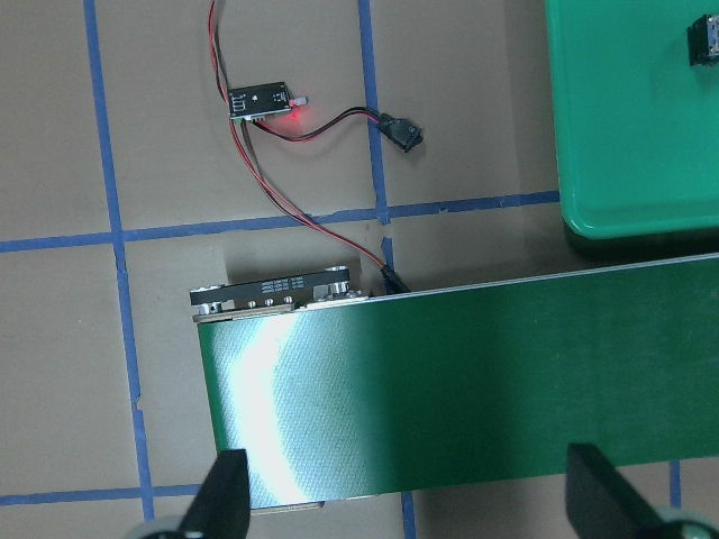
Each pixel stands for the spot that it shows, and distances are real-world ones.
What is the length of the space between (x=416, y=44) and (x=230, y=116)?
171mm

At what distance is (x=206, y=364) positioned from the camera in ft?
1.289

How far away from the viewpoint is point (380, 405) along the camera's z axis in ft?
1.287

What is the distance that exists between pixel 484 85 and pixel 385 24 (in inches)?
3.97

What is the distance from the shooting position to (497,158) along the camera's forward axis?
1.487ft

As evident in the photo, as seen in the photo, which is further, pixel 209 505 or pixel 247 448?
pixel 247 448

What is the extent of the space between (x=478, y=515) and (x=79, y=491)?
0.375 m

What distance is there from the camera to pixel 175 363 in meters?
0.477

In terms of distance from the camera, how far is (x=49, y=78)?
0.464 metres

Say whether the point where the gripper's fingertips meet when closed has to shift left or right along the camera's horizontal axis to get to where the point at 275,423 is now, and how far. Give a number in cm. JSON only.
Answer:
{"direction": "left", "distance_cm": 7.9}

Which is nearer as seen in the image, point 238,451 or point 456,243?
point 238,451

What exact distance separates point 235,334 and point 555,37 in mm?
348

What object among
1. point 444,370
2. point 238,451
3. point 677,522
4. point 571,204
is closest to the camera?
point 677,522

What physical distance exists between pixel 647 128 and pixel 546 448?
0.921ft

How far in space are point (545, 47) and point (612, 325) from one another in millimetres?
241

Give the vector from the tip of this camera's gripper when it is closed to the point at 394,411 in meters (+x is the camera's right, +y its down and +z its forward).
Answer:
(0.011, 0.049, 0.232)

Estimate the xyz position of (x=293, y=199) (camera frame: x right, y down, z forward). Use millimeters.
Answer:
(-63, -62, 463)

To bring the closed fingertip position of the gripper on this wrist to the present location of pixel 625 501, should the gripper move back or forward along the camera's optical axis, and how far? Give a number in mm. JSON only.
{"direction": "back", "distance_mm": 47}

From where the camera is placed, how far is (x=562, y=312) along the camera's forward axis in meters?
0.387

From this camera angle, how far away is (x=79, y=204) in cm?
47.1

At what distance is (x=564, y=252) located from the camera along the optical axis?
45.7 cm

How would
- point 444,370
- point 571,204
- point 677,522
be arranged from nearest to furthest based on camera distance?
1. point 677,522
2. point 444,370
3. point 571,204

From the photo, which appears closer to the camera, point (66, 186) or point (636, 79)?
point (636, 79)

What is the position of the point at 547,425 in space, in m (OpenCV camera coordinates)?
(0.138, 0.118, 0.392)

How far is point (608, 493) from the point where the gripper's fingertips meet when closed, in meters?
0.061

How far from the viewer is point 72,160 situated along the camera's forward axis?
0.468 meters

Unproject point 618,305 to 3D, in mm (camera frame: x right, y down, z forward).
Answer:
(189, 28, 387)
